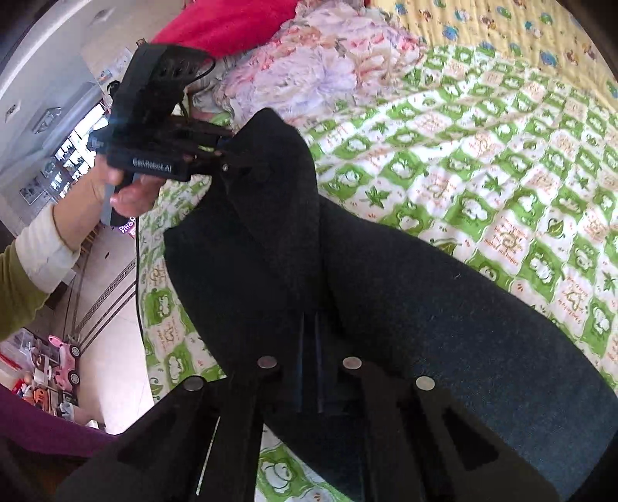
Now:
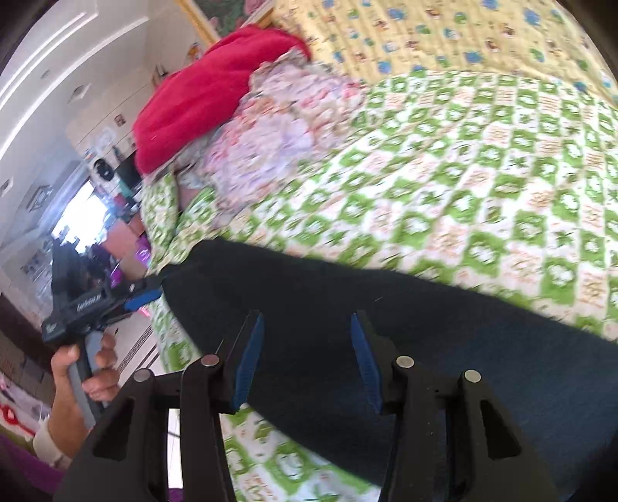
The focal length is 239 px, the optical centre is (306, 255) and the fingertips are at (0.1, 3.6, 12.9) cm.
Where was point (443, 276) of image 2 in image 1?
[499, 282]
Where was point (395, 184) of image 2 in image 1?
[453, 154]
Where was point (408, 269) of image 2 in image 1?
[464, 261]
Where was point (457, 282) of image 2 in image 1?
[512, 294]
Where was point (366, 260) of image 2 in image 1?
[412, 235]
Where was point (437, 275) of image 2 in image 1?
[494, 279]
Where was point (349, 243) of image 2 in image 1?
[392, 208]
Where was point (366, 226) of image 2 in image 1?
[415, 193]
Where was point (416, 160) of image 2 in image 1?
[479, 136]
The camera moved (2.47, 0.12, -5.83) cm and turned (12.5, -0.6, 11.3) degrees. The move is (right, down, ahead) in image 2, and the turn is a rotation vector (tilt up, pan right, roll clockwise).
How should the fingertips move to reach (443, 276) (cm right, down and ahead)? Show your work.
Match in image 1: (499, 282)
Lens distortion: too large to triangulate
Depth ≈ 18.1 cm
Right of the camera ≈ 11.8 cm
Down from the camera ≈ 1.8 cm
Offset = (right, down, depth) − fingertips = (11.8, 1.8, 18.1) − (0.1, 3.6, 12.9) = (11.7, -1.8, 5.2) cm
Between the fingers? no
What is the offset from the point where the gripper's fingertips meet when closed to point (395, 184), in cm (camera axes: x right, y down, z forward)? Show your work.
Match in image 1: (453, 154)
Lens distortion: too large to triangulate
Depth ≈ 27.6 cm
Right of the camera ≈ 11.2 cm
Down from the camera ≈ -8.9 cm
Offset = (right, down, depth) − fingertips = (11.2, -8.9, 27.6) − (0.1, 3.6, 12.9) = (11.1, -12.5, 14.7) cm
Between the fingers? no
